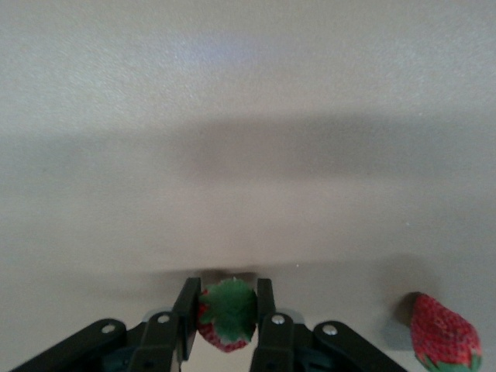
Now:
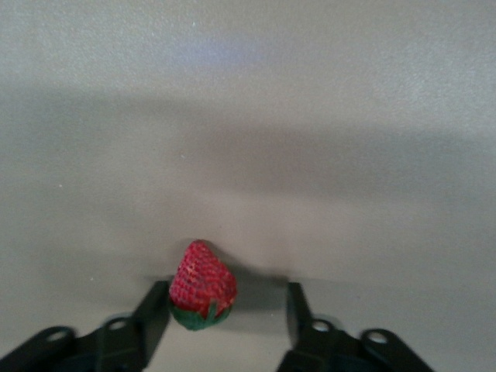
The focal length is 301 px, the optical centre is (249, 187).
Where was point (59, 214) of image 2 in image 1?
[296, 288]
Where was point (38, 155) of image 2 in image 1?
[281, 241]
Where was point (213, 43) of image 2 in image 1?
[439, 126]
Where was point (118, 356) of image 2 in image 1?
on the gripper
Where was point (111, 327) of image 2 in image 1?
on the gripper
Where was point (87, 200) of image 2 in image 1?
[322, 272]
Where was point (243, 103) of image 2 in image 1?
[464, 170]
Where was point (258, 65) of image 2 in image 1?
[477, 137]
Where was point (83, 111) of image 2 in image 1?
[323, 199]
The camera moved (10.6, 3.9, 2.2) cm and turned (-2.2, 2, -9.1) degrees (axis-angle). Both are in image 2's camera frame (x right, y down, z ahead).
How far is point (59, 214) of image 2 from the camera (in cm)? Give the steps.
In image 1: (296, 288)
Lens distortion: small
Without the rotation = (296, 288) rotated by (2.2, -2, 9.1) degrees = (269, 280)
Disparity in x = 269 − 59 = 210 px
Pixels from centre = 269 − 249 = 20 px
Depth = (focal length × move right − pixels from centre × move ahead) / disparity = (301 × 10.6 − 20 × 2.2) / 210 = (3190.6 − 44) / 210 = 3146.6 / 210 = 15.0 cm
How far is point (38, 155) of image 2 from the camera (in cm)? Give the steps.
In image 1: (281, 241)
Lens distortion: small
Without the rotation = (281, 241) rotated by (2.2, -2, 9.1) degrees = (262, 233)
Disparity in x = 262 − 38 = 224 px
Pixels from centre = 262 − 249 = 13 px
Depth = (focal length × move right − pixels from centre × move ahead) / disparity = (301 × 10.6 − 13 × 2.2) / 224 = (3190.6 − 28.6) / 224 = 3162 / 224 = 14.1 cm
